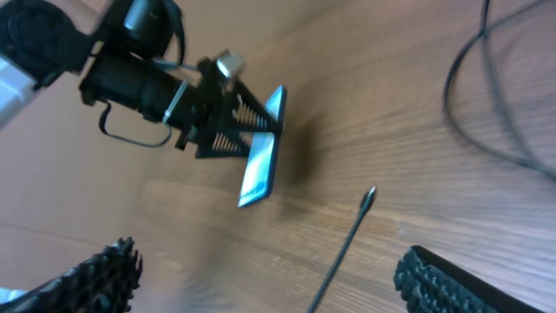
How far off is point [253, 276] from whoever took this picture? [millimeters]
398 mm
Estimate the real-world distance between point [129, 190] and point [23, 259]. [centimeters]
30.2 cm
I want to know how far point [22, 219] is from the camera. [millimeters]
731 mm
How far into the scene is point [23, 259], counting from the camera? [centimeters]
72.2 cm
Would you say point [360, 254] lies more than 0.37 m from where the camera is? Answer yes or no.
no
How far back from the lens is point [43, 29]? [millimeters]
242 mm
